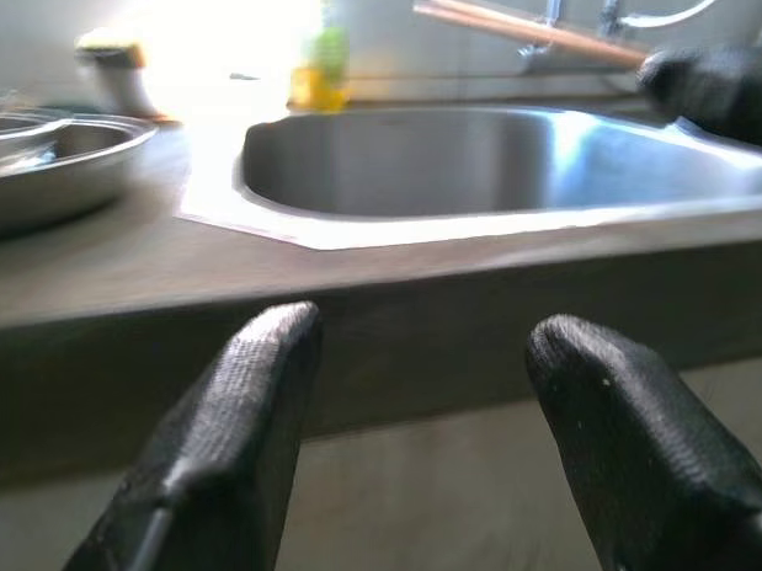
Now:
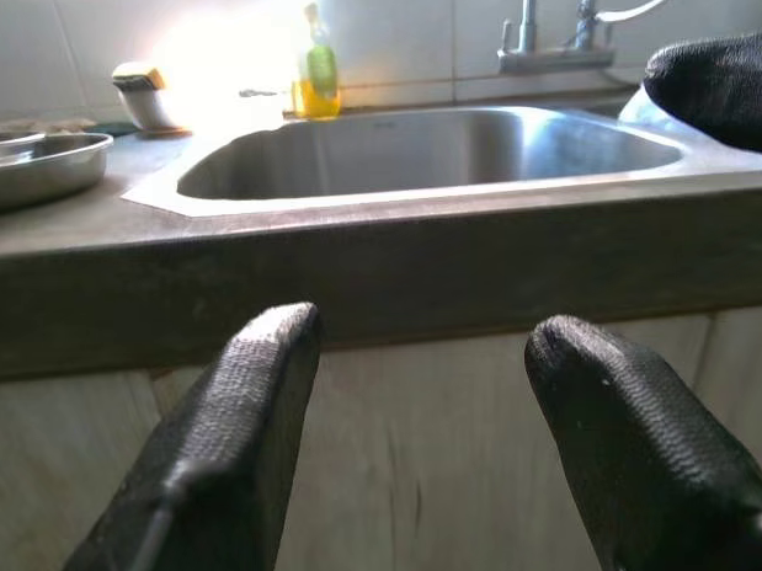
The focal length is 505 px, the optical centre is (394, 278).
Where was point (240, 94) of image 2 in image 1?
[230, 77]
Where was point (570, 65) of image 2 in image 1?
[592, 70]
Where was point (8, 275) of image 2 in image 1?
[85, 346]
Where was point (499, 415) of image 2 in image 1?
hidden
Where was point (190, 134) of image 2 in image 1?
[180, 125]
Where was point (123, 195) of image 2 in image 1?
[176, 212]
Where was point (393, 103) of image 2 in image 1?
[397, 99]
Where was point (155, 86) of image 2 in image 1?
[135, 64]
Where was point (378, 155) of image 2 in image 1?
[386, 155]
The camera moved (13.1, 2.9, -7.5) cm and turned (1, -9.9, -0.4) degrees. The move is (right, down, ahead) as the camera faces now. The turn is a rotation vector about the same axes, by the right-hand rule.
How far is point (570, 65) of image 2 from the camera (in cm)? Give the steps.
Match in image 1: (592, 70)
Lens distortion: small
With the camera's turn undone = (592, 70) rotated by (-1, 9.9, 0.4) degrees = (701, 64)
Parallax in x = 701 - 570 = 131 px
Pixels from centre = 701 - 394 = 307 px
Depth = (focal length * move right - pixels from centre * move ahead) / parallax = (505 * 13.1 - 307 * (-7.5)) / 131 = (6615.5 - (-2302.5)) / 131 = 8918 / 131 = 68.1 cm
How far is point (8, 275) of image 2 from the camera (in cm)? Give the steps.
Match in image 1: (85, 346)
Lens distortion: small
With the camera's turn undone = (85, 346) rotated by (-1, 9.9, 0.4) degrees = (193, 347)
Parallax in x = 193 - 8 = 185 px
Pixels from centre = 193 - 394 = -201 px
Depth = (focal length * move right - pixels from centre * move ahead) / parallax = (505 * 13.1 - (-201) * (-7.5)) / 185 = (6615.5 - 1507.5) / 185 = 5108 / 185 = 27.6 cm
